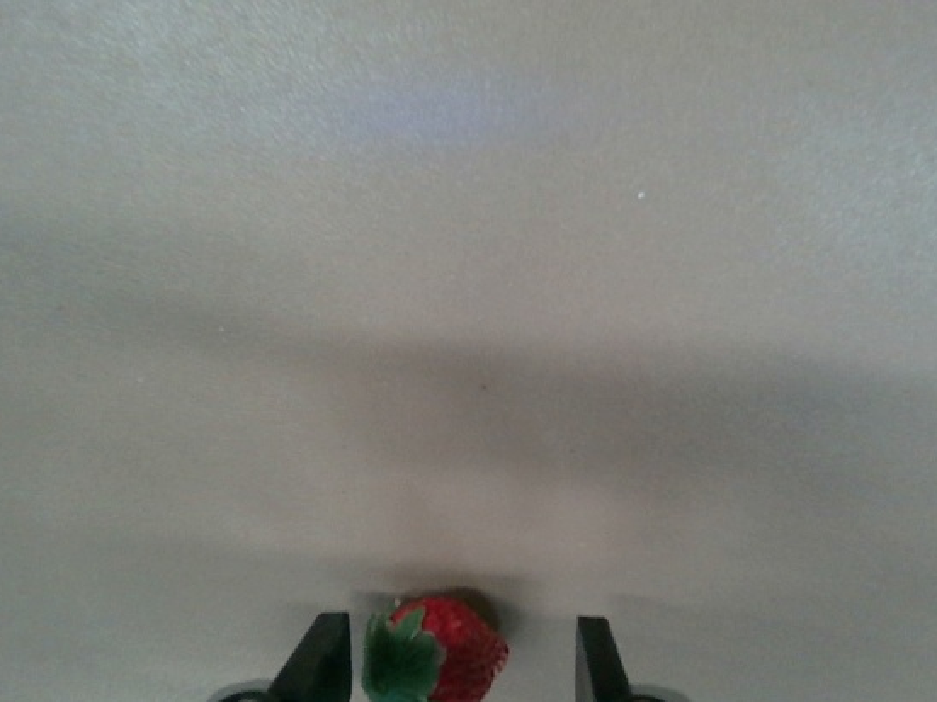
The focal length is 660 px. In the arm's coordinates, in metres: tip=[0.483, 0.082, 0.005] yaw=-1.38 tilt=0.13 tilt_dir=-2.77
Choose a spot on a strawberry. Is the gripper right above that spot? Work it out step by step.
Strawberry: at (434, 658)
Where the gripper would land: (466, 650)
Gap right in the image ~ -0.006 m
Gap up in the image ~ 0.006 m
Image right, in the arm's axes = (cos(yaw), sin(yaw)) = (cos(-1.38), sin(-1.38)) = (0.190, -0.982)
Image up, in the arm's axes = (-sin(yaw), cos(yaw)) = (0.982, 0.190)
Move = gap right * image right + gap up * image up = -0.006 * (0.190, -0.982) + 0.006 * (0.982, 0.190) = (0.005, 0.007) m
Goal = tip + move = (0.483, 0.082) + (0.005, 0.007) = (0.488, 0.089) m
Distance to move = sqrt(0.005**2 + 0.007**2) = 0.009 m
Lined up (within 0.02 m)? 0.009 < 0.02, so yes
